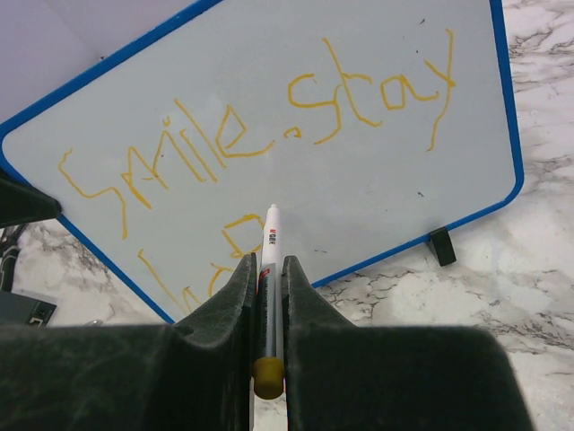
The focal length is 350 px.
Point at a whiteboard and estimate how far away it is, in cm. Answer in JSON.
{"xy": [361, 116], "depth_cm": 21.6}
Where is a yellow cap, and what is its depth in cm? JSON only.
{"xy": [267, 368], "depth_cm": 8.8}
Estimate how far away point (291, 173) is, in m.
0.235
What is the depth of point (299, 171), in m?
0.235
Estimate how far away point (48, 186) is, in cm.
22.4
